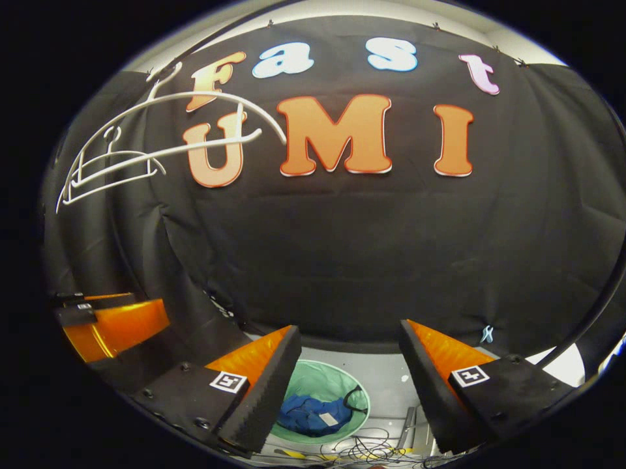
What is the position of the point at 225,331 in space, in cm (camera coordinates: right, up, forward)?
(-60.3, -71.5, 116.7)

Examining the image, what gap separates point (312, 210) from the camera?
0.708 meters

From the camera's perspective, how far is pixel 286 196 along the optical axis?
693mm

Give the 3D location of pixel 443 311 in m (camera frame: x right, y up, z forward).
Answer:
(0.634, -0.440, 0.827)

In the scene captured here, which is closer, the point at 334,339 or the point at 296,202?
the point at 296,202

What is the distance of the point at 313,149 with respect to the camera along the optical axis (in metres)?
0.606

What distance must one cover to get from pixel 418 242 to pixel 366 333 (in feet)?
2.174

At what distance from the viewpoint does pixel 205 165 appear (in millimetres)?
655

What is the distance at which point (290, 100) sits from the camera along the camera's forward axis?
0.538 metres

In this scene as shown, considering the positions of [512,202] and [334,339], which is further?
[334,339]

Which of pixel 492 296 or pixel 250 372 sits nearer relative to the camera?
pixel 250 372

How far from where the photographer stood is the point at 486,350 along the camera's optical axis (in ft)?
2.595

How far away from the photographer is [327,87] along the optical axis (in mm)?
514

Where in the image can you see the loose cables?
[355, 450]

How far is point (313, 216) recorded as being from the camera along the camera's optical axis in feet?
2.357

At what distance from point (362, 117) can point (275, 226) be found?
1.698 ft

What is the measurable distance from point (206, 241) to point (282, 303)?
50.2 cm

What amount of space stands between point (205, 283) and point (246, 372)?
1.122m
